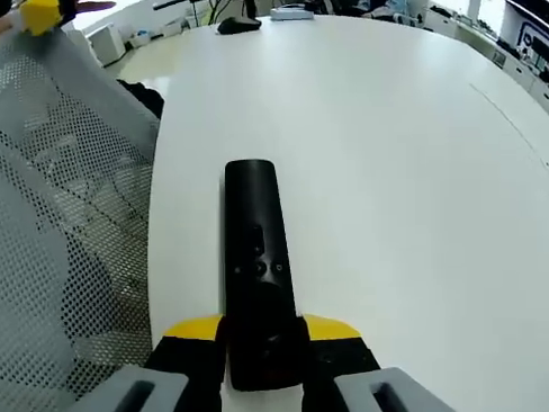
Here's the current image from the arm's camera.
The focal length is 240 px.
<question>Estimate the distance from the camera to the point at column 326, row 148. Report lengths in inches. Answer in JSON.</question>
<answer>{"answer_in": 8}</answer>
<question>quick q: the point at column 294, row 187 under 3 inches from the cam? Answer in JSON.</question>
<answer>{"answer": false}</answer>
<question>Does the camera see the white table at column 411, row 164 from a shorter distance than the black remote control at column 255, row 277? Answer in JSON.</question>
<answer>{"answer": false}</answer>
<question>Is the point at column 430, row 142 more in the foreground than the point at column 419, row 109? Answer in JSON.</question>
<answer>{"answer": true}</answer>
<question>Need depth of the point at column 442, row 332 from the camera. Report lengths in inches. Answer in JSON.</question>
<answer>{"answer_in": 4}</answer>
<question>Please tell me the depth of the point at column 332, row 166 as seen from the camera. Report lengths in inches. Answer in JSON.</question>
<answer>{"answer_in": 7}</answer>
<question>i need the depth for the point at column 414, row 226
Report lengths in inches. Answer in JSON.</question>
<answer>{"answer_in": 6}</answer>
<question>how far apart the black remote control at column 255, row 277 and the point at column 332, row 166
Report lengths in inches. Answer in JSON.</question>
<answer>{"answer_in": 4}</answer>
